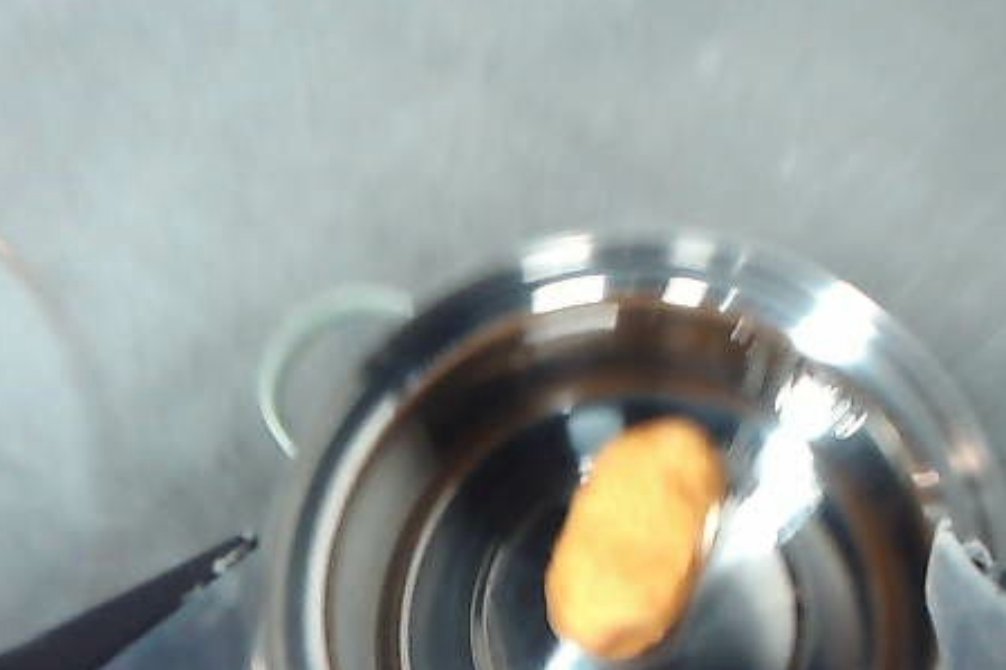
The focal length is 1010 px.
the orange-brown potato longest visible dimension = 90 mm
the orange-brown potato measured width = 49 mm
